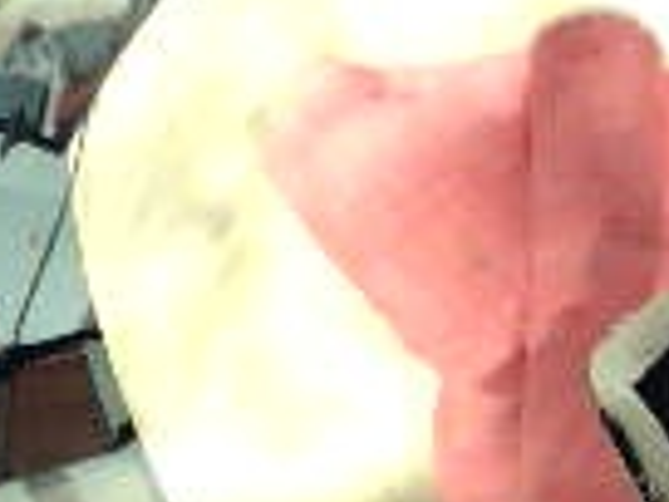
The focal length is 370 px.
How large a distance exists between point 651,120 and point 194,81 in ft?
1.00

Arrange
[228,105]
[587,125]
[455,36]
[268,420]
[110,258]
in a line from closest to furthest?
[587,125] → [455,36] → [268,420] → [228,105] → [110,258]

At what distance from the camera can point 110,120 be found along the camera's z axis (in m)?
0.37

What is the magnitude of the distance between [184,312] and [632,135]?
0.912 feet

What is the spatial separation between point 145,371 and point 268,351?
0.505ft

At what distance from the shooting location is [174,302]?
274 millimetres

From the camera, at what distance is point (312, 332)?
0.662 ft

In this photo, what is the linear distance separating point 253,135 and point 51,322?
170.8cm

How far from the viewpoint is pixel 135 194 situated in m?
0.32

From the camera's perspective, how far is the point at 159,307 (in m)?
0.29

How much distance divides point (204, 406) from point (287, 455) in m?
0.08

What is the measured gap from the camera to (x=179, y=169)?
28.2 cm

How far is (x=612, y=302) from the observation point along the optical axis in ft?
0.26

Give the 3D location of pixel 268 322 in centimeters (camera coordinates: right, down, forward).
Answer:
(-4.0, 4.2, 22.0)

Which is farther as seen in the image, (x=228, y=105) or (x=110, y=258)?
(x=110, y=258)

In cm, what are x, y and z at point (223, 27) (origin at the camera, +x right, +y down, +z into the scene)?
(-9.3, -18.0, 27.3)

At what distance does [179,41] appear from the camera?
12.15 inches

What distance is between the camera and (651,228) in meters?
0.08

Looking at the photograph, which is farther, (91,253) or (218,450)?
(91,253)

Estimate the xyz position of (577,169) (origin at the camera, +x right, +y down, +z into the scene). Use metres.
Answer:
(0.063, -0.023, 0.084)

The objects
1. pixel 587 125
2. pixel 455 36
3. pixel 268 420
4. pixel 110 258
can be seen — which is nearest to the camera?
pixel 587 125

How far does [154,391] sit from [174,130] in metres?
0.21
